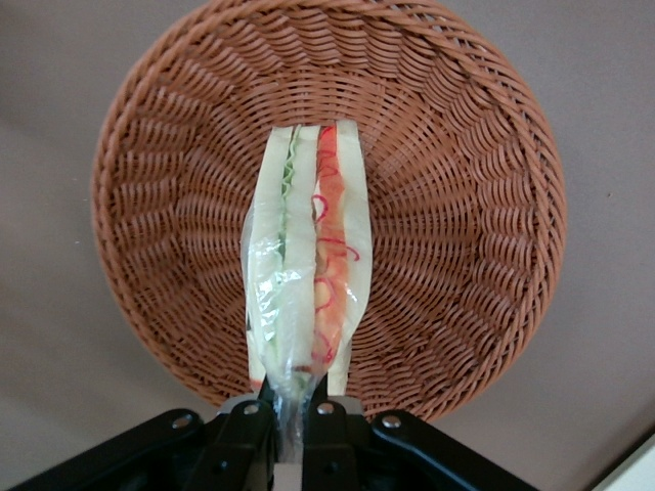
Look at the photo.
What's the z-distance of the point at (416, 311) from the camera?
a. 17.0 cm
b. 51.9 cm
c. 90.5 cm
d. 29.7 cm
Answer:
d
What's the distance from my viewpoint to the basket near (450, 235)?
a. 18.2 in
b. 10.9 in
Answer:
b
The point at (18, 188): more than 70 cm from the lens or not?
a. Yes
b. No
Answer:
b
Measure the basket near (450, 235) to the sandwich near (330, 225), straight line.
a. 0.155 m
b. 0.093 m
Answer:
a
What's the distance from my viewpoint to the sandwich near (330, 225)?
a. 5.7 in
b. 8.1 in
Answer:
a
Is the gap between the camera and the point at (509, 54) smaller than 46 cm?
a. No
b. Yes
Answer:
b
